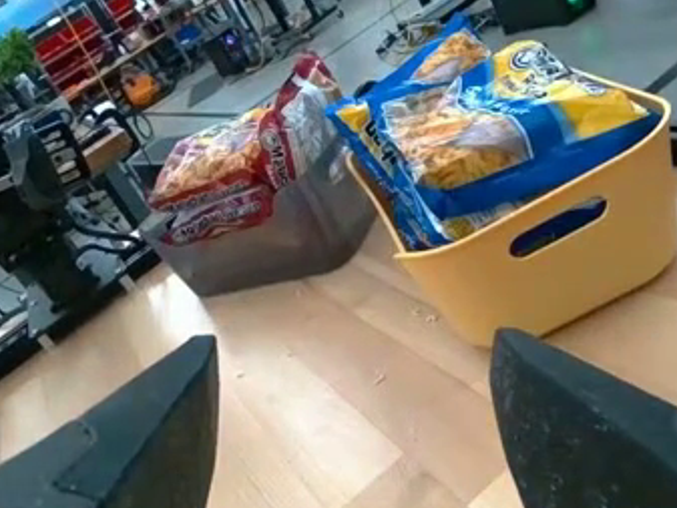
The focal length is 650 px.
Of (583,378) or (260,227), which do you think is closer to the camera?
(583,378)

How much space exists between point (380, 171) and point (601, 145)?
0.169 meters

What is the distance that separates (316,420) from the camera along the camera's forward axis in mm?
378

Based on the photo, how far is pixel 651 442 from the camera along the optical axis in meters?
0.070

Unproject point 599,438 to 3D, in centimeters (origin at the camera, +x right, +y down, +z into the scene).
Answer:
(3.0, 2.1, 7.7)

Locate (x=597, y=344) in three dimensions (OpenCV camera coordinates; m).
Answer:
(0.125, 0.044, 0.324)

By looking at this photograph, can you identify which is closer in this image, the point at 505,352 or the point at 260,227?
the point at 505,352

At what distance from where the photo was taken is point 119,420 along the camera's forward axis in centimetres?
7.1

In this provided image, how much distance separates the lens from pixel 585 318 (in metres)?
0.344

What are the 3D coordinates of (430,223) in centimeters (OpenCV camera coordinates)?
(4.9, -1.6, 35.8)

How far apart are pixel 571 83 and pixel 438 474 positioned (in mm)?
201

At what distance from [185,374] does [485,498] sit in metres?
0.231

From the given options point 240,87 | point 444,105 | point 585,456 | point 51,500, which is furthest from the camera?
point 240,87

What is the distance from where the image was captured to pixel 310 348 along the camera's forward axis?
441 mm

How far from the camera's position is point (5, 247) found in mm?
660

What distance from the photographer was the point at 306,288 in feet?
1.695

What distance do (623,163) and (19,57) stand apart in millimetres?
4569

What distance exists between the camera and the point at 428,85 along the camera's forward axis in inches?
17.00

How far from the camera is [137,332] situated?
23.82 inches

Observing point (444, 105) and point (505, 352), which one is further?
point (444, 105)

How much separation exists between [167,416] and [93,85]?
4.925m

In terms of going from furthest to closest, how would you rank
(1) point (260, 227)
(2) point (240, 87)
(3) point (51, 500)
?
(2) point (240, 87) → (1) point (260, 227) → (3) point (51, 500)

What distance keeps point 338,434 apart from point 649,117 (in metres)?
0.222
